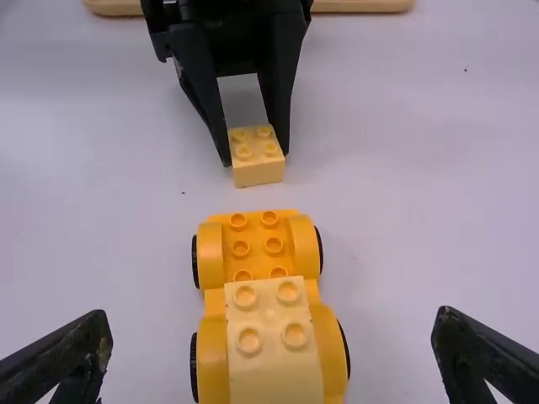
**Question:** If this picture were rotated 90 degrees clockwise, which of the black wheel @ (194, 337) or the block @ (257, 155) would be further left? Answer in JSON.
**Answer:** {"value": "the black wheel"}

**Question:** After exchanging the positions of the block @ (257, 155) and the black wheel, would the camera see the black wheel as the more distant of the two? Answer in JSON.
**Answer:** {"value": "yes"}

